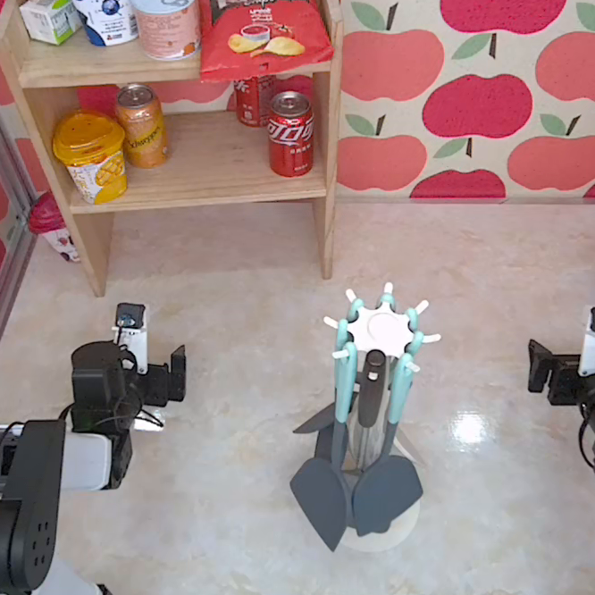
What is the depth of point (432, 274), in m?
1.132
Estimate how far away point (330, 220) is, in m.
1.008
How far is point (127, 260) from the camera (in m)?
1.160
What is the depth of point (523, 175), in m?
1.233
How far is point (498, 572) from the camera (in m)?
0.826
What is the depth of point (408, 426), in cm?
95.4
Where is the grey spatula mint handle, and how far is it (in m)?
(394, 487), 0.774 m
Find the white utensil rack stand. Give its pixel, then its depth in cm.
(376, 358), 54.6 cm
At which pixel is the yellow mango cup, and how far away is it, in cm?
(96, 169), 88.0 cm
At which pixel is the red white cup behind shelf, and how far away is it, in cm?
(46, 219), 107.0 cm
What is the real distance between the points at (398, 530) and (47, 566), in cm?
48.7
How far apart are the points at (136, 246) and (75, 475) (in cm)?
60.9
